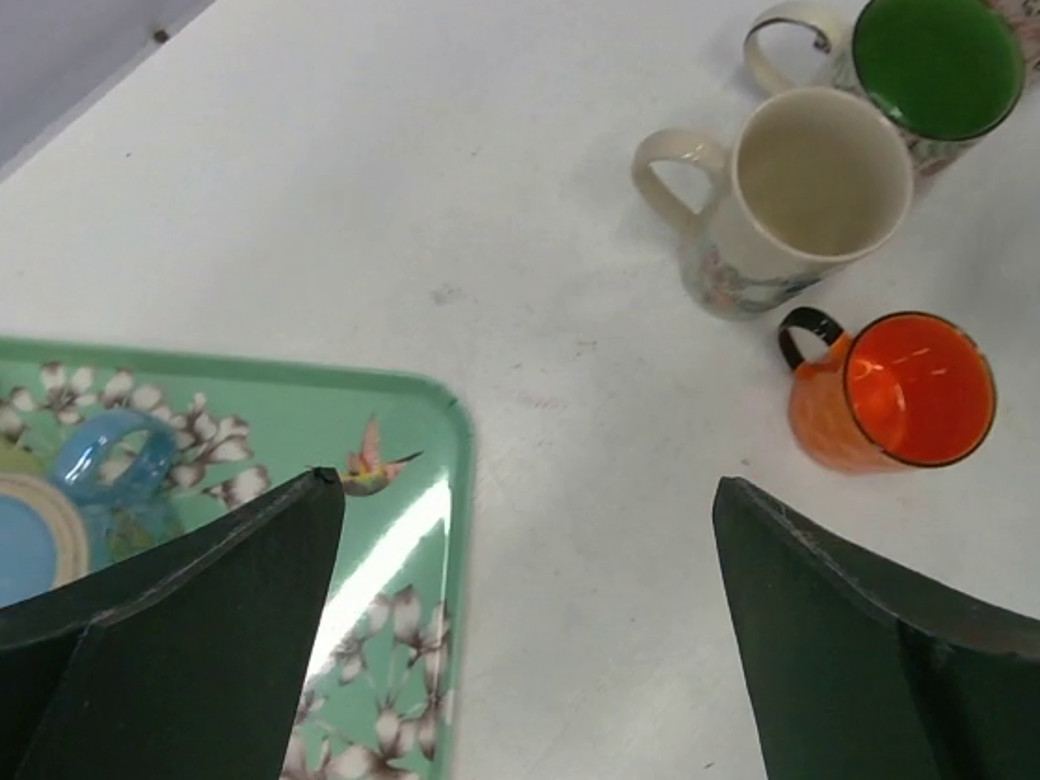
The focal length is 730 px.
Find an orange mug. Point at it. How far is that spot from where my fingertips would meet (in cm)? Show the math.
Where the fingertips would meet: pixel (524, 491), depth: about 14.9 cm
Orange mug: pixel (897, 397), depth: about 47.8 cm
Ahead = object depth - fingertip depth = 47.8 - 14.9 = 32.9 cm
Right of the fingertips: about 23.4 cm
Down from the fingertips: about -2.3 cm
Distance = sqrt(ahead^2 + right^2 + down^2) = sqrt(32.9^2 + 23.4^2 + (-2.3)^2) = 40.4 cm
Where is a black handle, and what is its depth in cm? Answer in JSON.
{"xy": [802, 315], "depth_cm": 41.9}
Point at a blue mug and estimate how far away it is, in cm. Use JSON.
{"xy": [129, 514], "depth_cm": 37.1}
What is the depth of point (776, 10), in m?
0.43
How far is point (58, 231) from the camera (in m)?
0.46
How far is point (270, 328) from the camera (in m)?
0.46
